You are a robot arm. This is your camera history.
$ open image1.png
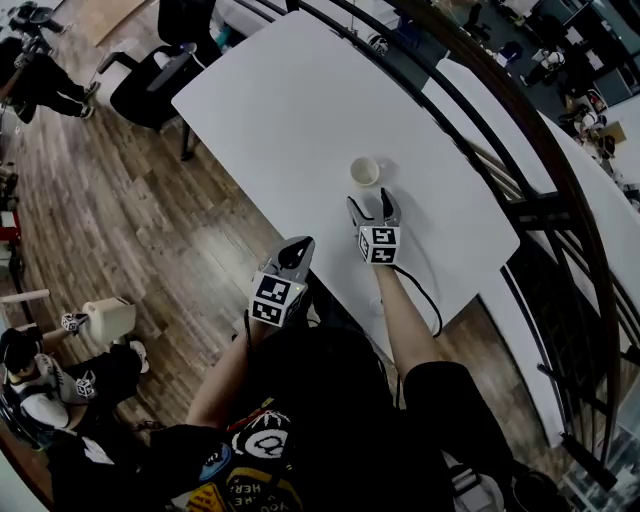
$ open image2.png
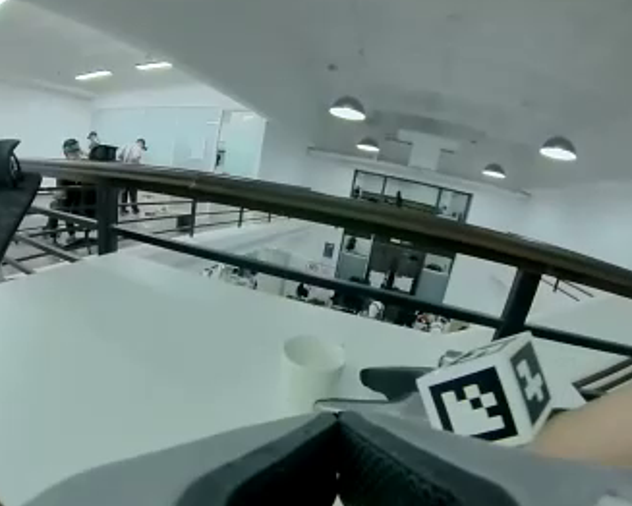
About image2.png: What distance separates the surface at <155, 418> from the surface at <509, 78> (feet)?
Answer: About 17.9 ft
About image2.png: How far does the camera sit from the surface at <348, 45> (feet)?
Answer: About 13.1 ft
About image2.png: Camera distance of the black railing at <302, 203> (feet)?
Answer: About 2.5 ft
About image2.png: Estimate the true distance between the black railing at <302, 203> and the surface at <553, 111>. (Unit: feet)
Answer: About 18.9 ft
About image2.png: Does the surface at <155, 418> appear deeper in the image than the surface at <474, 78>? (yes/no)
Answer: No
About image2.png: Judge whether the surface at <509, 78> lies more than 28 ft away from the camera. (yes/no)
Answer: No
